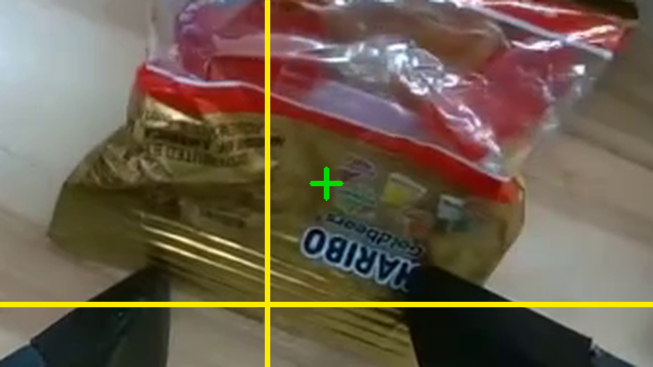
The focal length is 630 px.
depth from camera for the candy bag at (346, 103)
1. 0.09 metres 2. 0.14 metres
1.
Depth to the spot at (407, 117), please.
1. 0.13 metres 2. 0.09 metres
2.
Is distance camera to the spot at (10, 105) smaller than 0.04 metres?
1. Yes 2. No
2.
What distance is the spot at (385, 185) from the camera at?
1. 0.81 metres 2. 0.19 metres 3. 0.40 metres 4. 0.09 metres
4.
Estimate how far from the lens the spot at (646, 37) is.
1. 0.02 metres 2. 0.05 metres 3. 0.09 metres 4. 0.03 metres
3.
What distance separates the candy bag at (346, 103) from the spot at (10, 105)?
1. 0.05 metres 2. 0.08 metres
1.
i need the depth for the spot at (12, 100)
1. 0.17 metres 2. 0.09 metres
2.
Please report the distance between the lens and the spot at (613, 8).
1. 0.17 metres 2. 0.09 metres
2.
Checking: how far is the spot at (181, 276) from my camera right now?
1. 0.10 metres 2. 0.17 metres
1.
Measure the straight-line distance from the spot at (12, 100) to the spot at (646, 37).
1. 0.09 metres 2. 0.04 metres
1.
